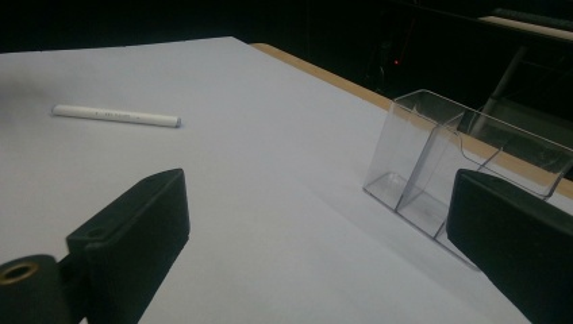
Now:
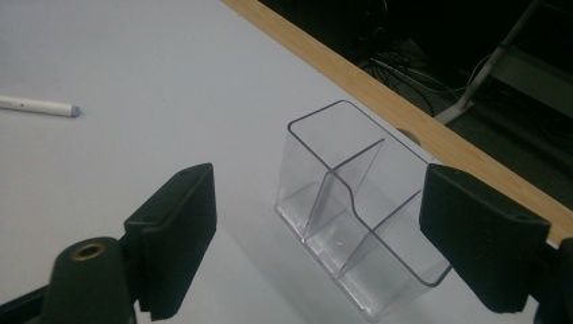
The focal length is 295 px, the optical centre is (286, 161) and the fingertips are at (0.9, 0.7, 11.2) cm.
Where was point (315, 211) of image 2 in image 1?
[409, 184]
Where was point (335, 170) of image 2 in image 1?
[443, 124]
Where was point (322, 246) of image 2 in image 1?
[414, 216]
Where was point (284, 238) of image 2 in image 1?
[377, 209]
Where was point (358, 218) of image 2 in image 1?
[468, 159]
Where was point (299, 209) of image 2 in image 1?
[384, 191]
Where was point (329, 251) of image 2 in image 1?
[422, 220]
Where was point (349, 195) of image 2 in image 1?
[459, 141]
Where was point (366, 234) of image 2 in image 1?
[478, 168]
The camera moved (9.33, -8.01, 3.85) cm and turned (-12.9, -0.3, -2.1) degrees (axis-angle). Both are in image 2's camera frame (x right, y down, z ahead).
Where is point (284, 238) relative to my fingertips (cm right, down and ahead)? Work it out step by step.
Same point in image 1: (377, 209)
Lens distortion: small
Without the rotation = (377, 209) rotated by (12.9, 0.3, 2.1) degrees = (377, 145)
Disparity in x = 377 - 284 = 93 px
Pixels from centre = 377 - 286 = 91 px
Depth = (focal length * move right - pixels from centre * move ahead) / disparity = (295 * 9.33 - 91 * 3.85) / 93 = (2752.35 - 350.35) / 93 = 2402 / 93 = 25.8 cm
Right of the camera = (x - centre x) * depth / focal length = (284 - 286) * 25.8 / 295 = -0.2 cm
Down from the camera = (y - centre y) * depth / focal length = (238 - 161) * 25.8 / 295 = 6.7 cm
From the fingertips = (right, down, depth) - fingertips = (-0.2, 6.7, 25.8) - (0.9, 0.7, 11.2) = (-1.1, 6.0, 14.6) cm
Between the fingers? no
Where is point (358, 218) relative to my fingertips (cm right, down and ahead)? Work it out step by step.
Same point in image 1: (468, 159)
Lens distortion: small
Without the rotation = (468, 159) rotated by (12.9, 0.3, 2.1) degrees = (476, 98)
Disparity in y = 98 - 218 = -120 px
Pixels from centre = 98 - 161 = -63 px
Depth = (focal length * move down - pixels from centre * move ahead) / disparity = (295 * (-8.01) - (-63) * 3.85) / (-120) = (-2362.95 - (-242.55)) / (-120) = -2120.4 / (-120) = 17.7 cm
Right of the camera = (x - centre x) * depth / focal length = (358 - 286) * 17.7 / 295 = 4.3 cm
Down from the camera = (y - centre y) * depth / focal length = (218 - 161) * 17.7 / 295 = 3.4 cm
From the fingertips = (right, down, depth) - fingertips = (4.3, 3.4, 17.7) - (0.9, 0.7, 11.2) = (3.4, 2.7, 6.5) cm
Between the fingers? no
